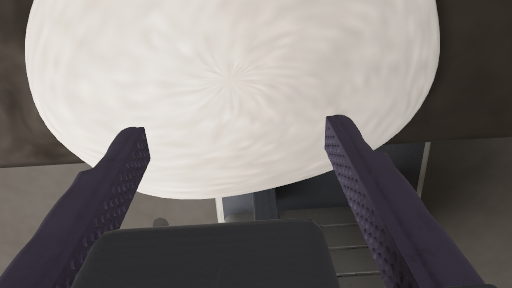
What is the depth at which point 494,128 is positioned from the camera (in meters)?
0.363

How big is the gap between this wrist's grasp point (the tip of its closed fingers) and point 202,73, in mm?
155

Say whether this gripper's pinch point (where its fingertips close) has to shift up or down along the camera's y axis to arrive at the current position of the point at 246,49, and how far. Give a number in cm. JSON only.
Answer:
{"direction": "up", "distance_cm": 7.5}

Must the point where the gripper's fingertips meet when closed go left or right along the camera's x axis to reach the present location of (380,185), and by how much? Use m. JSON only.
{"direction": "right", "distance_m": 0.047}

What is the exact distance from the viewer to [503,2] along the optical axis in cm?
31.0

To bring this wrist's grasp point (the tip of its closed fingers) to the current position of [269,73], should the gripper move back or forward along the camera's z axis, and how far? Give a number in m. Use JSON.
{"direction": "forward", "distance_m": 0.141}

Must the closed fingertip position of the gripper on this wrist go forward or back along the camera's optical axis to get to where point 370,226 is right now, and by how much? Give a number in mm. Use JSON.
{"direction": "back", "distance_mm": 61}

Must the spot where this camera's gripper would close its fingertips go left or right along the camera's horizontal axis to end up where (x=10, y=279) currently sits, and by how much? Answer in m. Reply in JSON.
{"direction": "left", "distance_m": 0.048}

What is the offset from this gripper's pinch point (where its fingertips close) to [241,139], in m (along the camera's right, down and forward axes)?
(-0.004, -0.001, 0.168)

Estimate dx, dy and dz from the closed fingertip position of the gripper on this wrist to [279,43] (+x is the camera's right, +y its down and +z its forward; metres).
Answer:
(0.028, -0.079, 0.131)

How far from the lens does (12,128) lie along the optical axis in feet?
1.127

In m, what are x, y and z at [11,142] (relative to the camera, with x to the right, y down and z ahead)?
(-0.233, -0.001, 0.350)

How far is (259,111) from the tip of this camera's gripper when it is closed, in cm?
15.8

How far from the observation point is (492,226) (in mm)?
1333

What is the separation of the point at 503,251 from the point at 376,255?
161.8 centimetres

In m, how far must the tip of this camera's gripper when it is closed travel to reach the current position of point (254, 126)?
0.163

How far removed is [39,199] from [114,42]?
1.118 metres

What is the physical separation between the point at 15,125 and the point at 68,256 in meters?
0.310

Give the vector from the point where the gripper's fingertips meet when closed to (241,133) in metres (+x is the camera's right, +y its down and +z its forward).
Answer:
(-0.004, -0.007, 0.165)

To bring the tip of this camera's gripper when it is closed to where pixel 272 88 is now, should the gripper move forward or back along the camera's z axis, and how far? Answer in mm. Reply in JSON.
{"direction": "forward", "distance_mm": 146}
